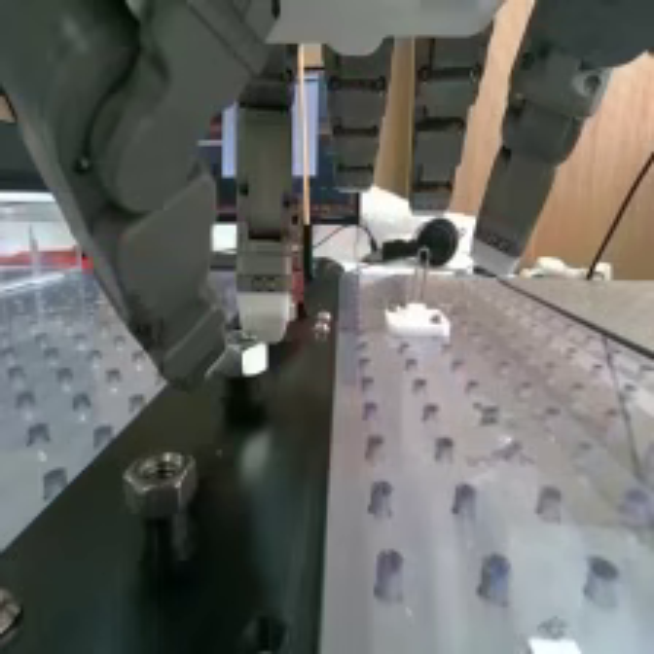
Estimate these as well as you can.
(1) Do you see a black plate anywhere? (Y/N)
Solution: Y.
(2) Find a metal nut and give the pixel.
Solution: (x=246, y=354)
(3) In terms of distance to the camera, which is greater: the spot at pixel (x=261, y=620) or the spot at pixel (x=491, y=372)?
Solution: the spot at pixel (x=491, y=372)
